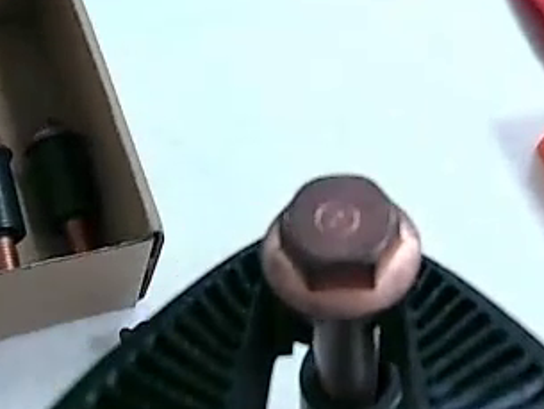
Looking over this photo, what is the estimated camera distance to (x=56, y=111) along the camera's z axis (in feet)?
1.180

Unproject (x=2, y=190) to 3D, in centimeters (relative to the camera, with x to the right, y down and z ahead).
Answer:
(-9.9, -0.6, 31.7)

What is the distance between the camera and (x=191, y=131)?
37.8 cm

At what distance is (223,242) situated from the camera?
352 mm

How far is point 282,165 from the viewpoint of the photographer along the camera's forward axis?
1.254 ft

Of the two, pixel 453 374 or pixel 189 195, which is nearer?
pixel 453 374

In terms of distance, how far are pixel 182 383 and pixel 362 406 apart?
4.8 cm

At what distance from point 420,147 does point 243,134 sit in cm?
9.4

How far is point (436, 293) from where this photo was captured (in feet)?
0.367

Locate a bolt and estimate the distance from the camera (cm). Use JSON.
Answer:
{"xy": [339, 233], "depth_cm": 11.0}

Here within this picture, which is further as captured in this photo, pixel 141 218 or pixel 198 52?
pixel 198 52

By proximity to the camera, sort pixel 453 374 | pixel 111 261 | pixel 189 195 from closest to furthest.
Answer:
1. pixel 453 374
2. pixel 111 261
3. pixel 189 195

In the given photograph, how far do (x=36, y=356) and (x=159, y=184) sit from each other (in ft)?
0.286

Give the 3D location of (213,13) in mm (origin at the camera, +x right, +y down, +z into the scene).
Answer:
(-31, -100, 421)

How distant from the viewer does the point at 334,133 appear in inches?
15.83

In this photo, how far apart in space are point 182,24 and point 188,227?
11.8 centimetres

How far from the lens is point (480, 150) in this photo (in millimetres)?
423

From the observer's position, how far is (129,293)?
12.27 inches
